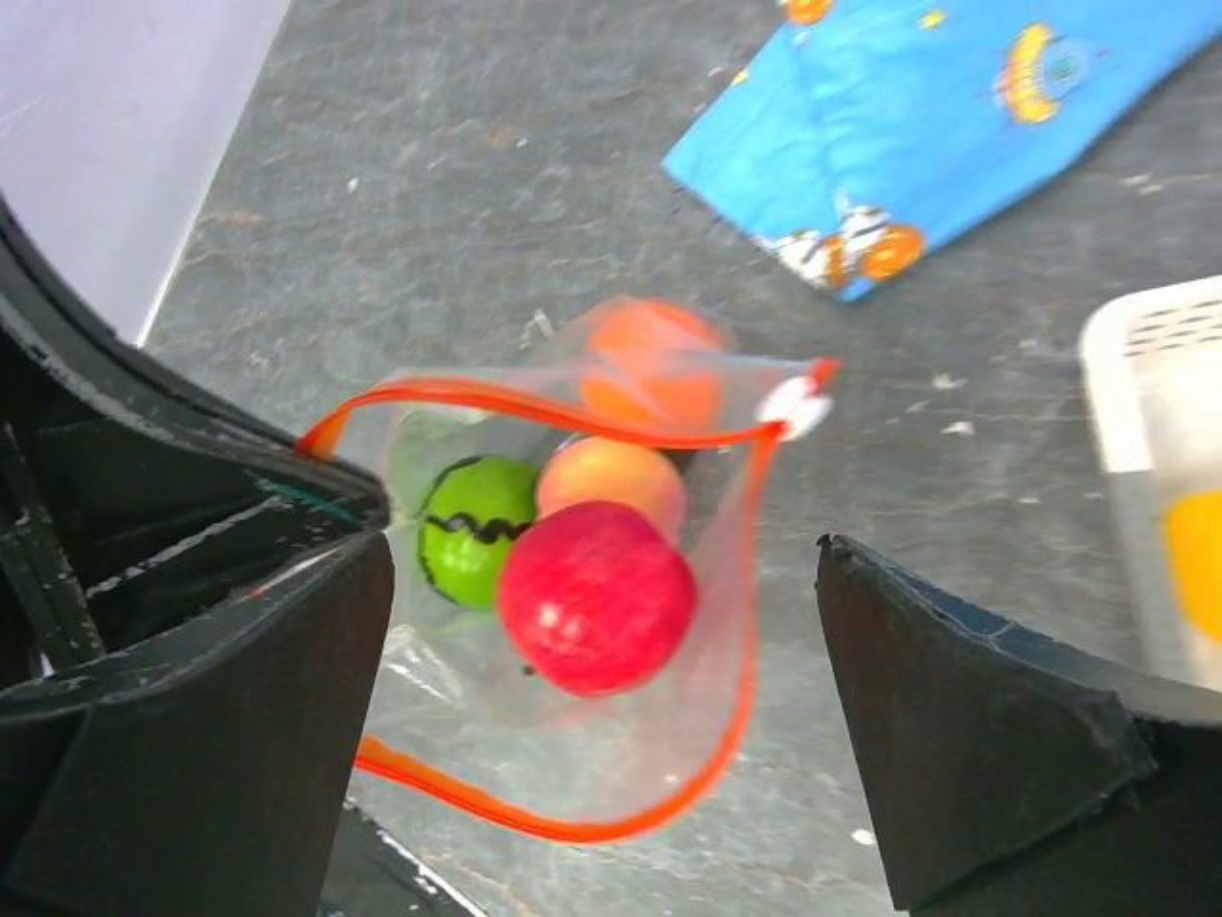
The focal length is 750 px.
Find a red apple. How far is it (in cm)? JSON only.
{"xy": [596, 593], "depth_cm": 27.5}
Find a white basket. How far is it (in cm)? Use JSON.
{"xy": [1152, 344], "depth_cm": 31.0}
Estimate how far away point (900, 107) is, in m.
0.395
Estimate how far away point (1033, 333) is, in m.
0.359
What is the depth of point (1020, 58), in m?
0.367
